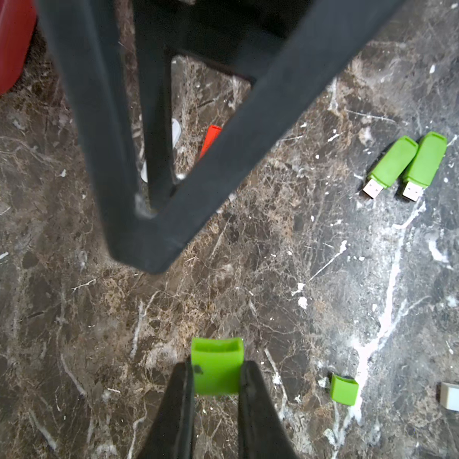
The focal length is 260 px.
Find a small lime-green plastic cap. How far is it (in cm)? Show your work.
Position in the image: (217, 356)
Edges: (192, 366), (241, 366)
Size in the image = 241 − 192 = 49 px
Real size ≈ 1.7 cm
Distance = focal length × real size / size in the image = 260 × 1.7 / 49 = 9.0 cm
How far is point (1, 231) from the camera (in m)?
0.258
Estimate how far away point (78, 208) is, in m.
0.250
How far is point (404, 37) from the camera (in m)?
0.227
